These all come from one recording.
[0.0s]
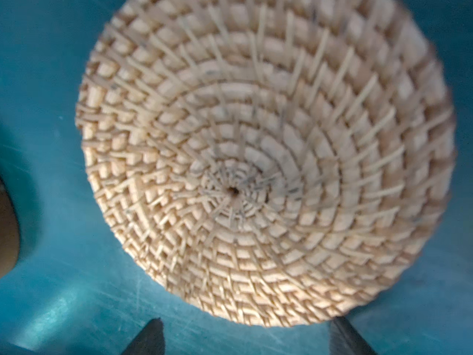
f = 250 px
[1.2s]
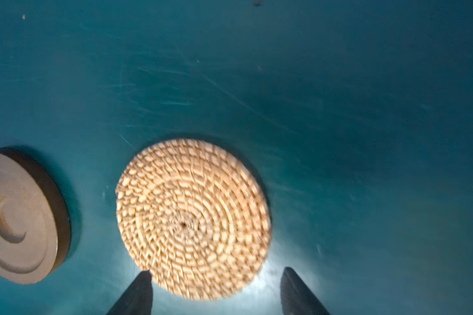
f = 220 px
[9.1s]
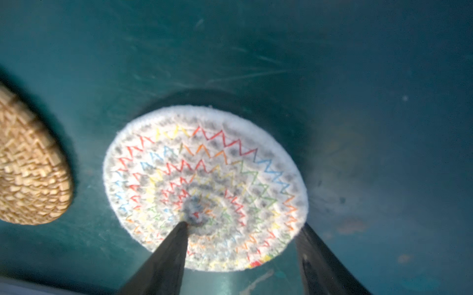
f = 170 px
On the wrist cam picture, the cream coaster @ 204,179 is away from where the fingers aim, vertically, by 3.5 centimeters up.
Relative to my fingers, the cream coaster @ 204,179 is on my left.
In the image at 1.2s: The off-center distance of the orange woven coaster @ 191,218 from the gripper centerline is 1.1 centimeters left.
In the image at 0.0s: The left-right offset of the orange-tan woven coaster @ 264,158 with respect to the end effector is 0.8 centimeters right.
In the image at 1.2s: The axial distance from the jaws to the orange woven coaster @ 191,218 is 5.2 centimeters.
